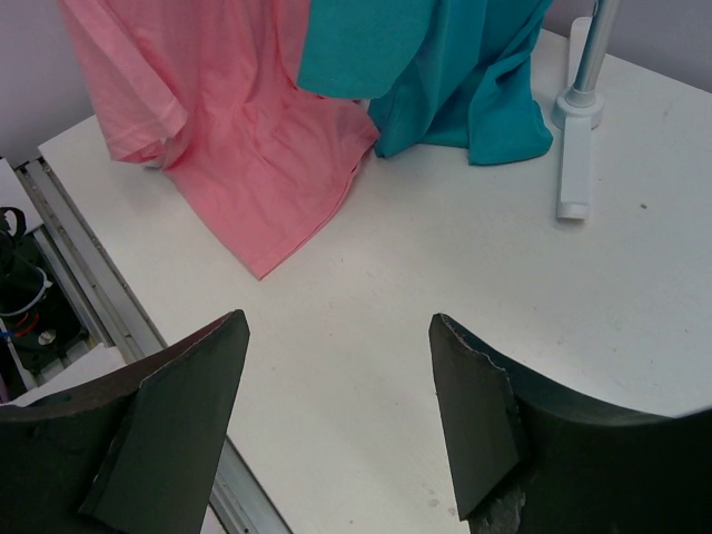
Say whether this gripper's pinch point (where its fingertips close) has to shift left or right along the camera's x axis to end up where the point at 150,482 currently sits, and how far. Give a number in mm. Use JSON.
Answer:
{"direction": "left", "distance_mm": 32}

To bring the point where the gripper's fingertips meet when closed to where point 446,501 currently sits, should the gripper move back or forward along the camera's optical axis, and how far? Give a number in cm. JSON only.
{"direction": "forward", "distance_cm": 20.3}

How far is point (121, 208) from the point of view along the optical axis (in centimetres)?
58.1

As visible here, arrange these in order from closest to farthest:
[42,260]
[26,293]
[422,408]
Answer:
[422,408] → [26,293] → [42,260]

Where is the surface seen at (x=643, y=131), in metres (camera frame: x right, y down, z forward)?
(0.354, -0.175, 0.531)

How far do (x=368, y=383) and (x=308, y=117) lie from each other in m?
0.381

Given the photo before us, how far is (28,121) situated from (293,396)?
0.638 m

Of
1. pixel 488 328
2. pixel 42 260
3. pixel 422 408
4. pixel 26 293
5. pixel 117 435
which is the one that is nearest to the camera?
pixel 117 435

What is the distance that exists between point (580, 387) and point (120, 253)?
532 mm

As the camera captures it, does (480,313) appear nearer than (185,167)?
Yes

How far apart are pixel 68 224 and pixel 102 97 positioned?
0.759ft

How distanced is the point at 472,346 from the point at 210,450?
0.074 meters

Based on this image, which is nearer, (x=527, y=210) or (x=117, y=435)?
(x=117, y=435)

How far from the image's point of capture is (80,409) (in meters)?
0.064

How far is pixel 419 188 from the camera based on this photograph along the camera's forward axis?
531 mm

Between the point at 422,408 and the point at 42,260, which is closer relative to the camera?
the point at 422,408

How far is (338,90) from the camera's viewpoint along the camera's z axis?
0.347 meters

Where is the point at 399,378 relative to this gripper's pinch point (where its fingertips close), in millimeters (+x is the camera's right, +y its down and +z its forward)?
(47, 82, 261)

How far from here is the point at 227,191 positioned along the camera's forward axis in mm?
569

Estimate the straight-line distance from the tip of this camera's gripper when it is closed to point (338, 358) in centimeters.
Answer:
28.7

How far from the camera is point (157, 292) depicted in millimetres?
500

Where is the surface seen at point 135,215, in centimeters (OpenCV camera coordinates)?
(-29.2, -7.7, 57.2)

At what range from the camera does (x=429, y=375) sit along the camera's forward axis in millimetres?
408

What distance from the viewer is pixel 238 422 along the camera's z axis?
0.407 m

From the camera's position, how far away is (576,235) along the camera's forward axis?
46.7 cm

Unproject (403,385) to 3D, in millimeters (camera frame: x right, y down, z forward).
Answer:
(44, 104, 406)

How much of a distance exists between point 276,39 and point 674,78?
1.807 ft
